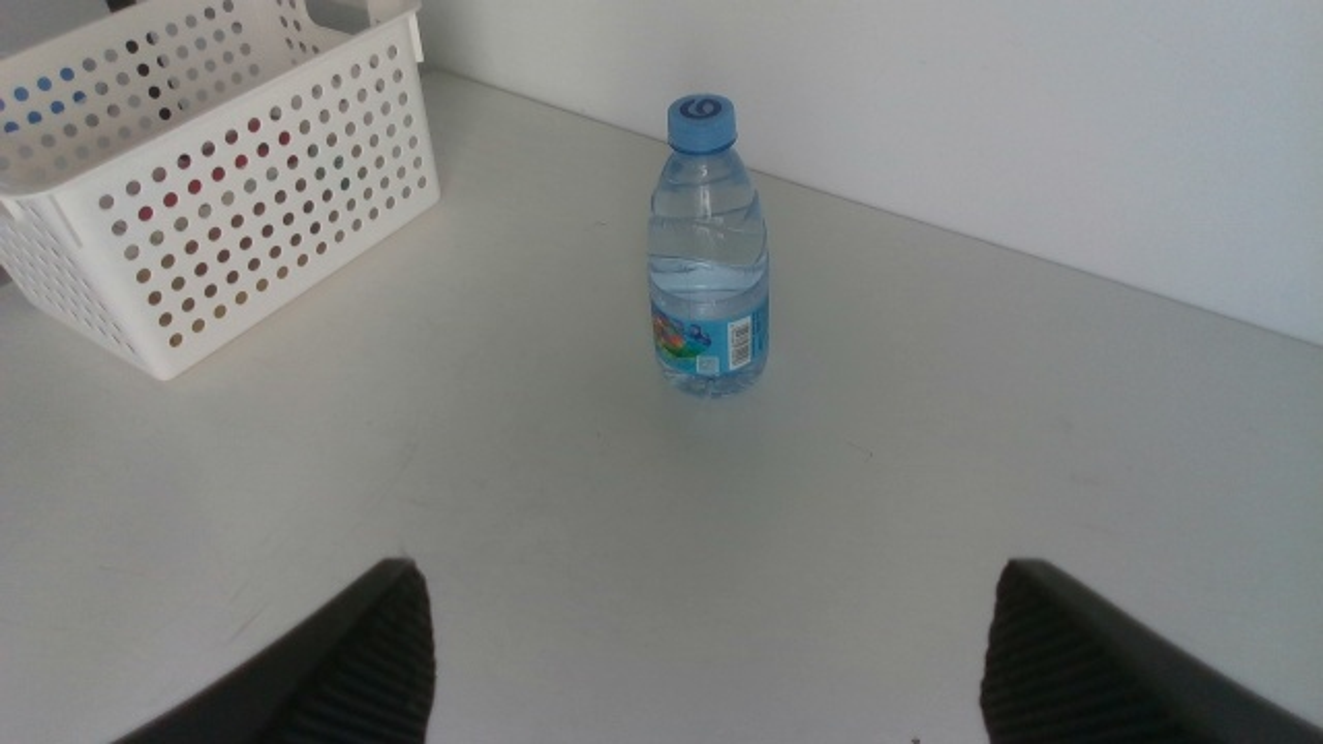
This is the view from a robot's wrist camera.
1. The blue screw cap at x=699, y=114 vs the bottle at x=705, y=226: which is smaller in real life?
the blue screw cap
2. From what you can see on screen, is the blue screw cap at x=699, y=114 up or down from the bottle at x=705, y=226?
up
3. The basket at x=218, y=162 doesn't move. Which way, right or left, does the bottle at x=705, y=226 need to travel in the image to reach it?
left
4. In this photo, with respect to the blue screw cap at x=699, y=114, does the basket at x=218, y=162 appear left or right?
left
